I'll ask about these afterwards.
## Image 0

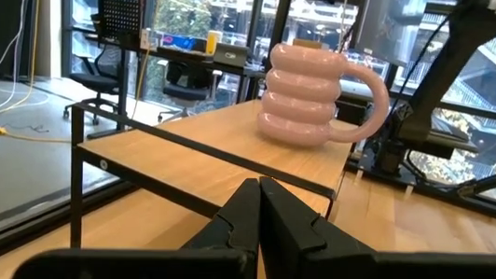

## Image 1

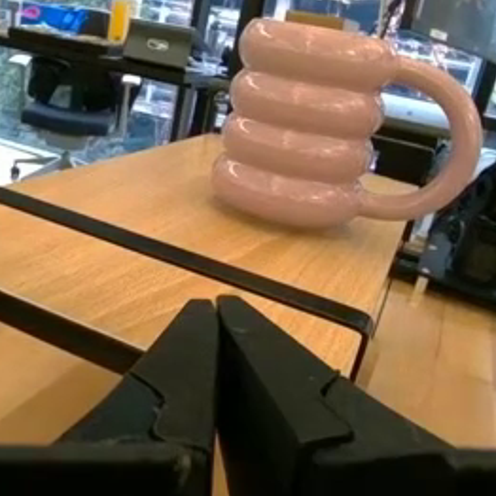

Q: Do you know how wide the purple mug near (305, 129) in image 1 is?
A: Approx. 12.4 centimetres.
